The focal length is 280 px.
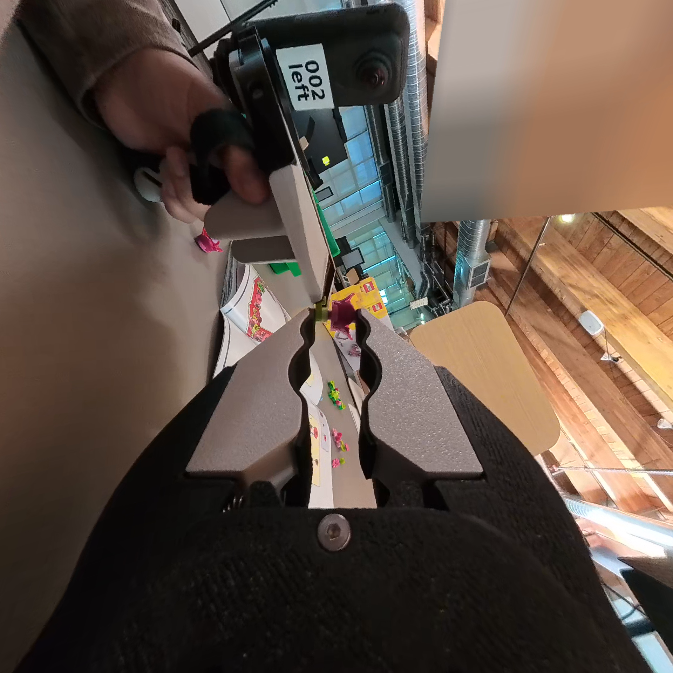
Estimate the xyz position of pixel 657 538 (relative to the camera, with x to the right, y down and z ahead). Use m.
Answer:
(3.388, 2.135, 2.978)

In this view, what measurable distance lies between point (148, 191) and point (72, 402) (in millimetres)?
152

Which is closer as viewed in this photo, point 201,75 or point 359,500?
point 201,75

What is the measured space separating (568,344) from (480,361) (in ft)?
15.388

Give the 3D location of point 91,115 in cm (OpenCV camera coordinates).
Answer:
(-14.7, -13.2, 16.9)

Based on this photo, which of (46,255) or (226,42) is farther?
(226,42)

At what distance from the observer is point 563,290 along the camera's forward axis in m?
3.337

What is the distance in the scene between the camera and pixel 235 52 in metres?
0.155

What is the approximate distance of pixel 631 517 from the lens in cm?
340.1

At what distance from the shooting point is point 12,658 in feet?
0.213

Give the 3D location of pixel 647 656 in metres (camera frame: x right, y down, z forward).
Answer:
(4.351, 4.484, 3.954)

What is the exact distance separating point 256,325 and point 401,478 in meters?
0.205

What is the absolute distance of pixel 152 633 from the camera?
4.0 centimetres

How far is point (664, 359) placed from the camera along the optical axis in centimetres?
273.2

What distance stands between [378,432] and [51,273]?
0.138 meters

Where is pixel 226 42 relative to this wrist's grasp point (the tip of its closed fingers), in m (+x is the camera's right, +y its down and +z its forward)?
(-0.068, -0.169, 0.022)

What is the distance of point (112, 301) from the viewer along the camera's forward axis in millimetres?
132

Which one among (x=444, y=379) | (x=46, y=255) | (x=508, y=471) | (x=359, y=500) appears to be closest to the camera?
(x=508, y=471)

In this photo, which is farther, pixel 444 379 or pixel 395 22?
pixel 395 22

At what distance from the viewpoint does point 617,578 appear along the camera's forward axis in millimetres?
4806

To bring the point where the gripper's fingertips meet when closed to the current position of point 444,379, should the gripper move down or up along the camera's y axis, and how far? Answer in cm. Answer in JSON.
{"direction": "down", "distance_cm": 2.7}

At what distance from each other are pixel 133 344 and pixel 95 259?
0.044 meters

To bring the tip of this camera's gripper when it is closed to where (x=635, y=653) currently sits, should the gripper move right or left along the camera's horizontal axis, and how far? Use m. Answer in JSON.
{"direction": "right", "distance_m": 0.043}

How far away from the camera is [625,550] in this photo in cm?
390.0

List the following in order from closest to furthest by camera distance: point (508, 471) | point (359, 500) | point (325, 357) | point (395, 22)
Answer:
point (508, 471), point (395, 22), point (359, 500), point (325, 357)

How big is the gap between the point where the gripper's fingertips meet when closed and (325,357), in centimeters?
35.7
